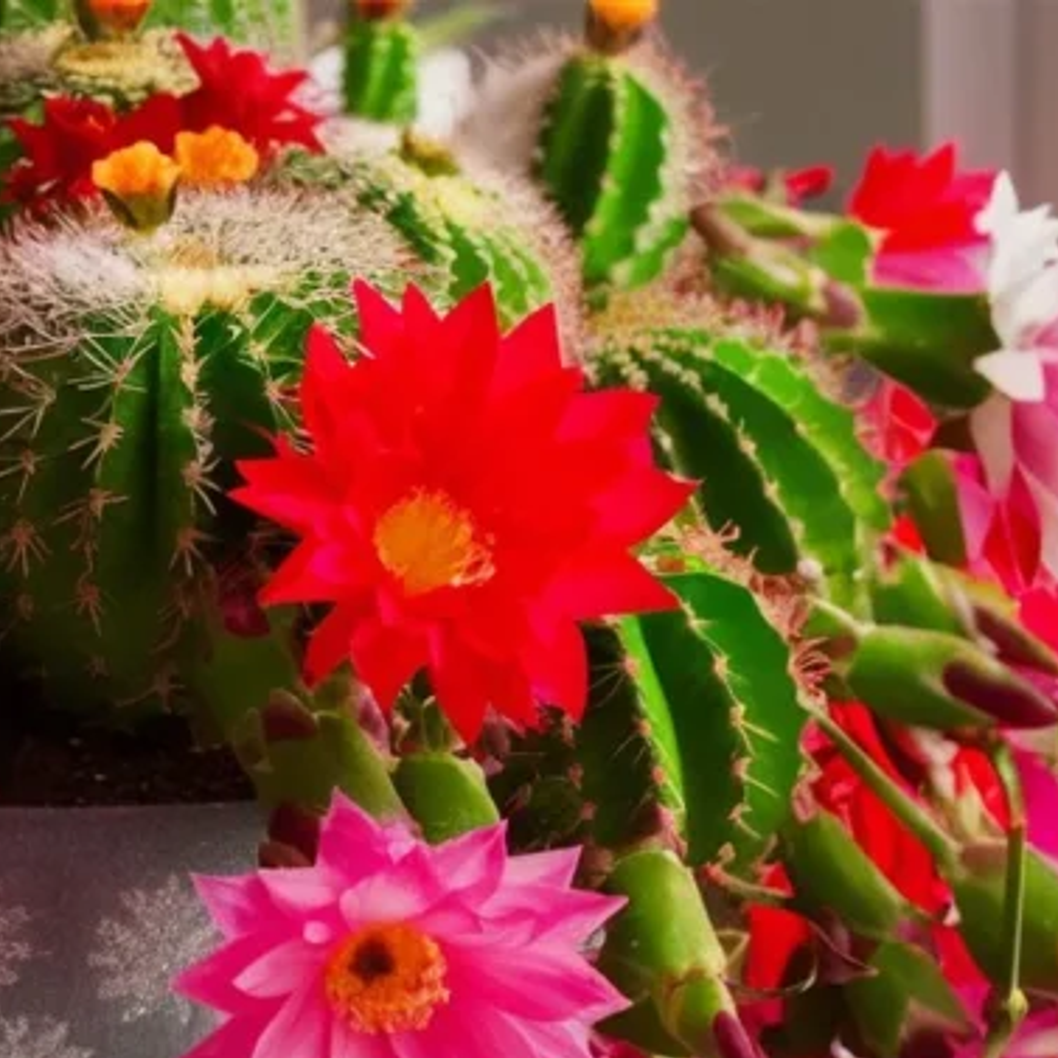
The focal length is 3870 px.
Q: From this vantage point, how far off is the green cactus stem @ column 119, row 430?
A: Close to 694 mm.
